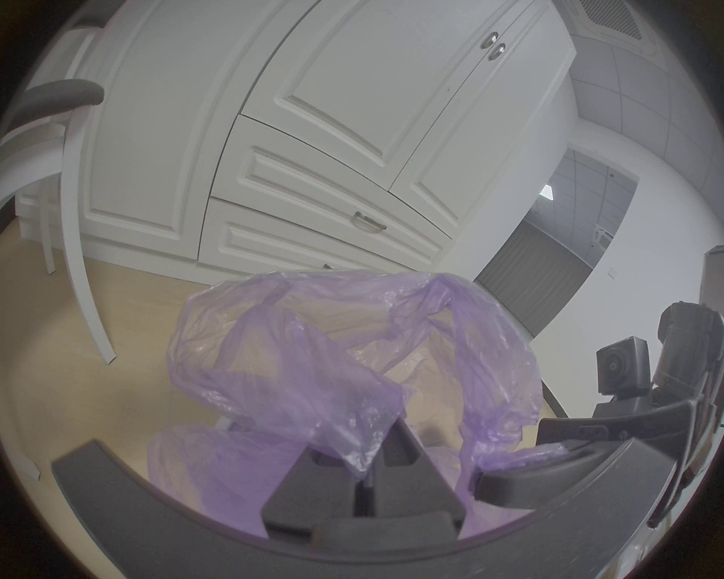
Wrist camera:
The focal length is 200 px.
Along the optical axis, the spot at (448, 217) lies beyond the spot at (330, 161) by 9.9 in.
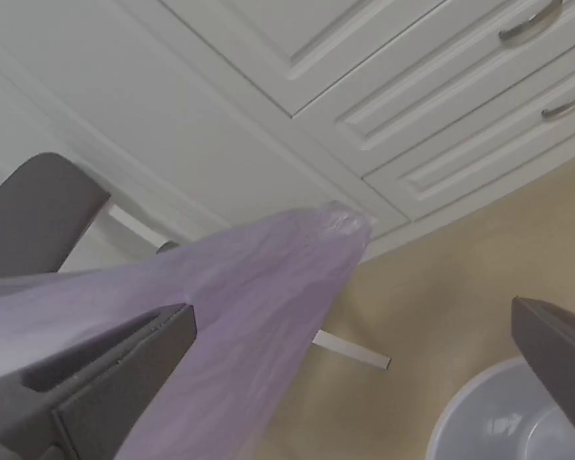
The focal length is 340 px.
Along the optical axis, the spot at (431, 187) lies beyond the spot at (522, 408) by 10.0 in.
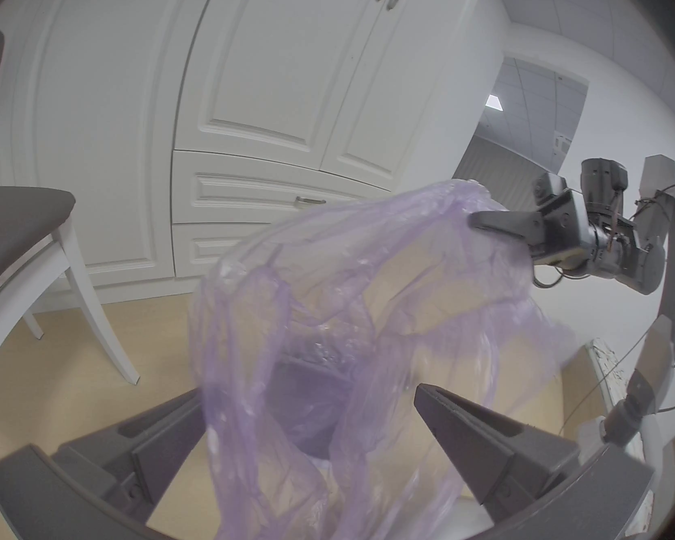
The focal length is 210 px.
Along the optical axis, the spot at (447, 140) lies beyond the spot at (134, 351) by 49.9 in.
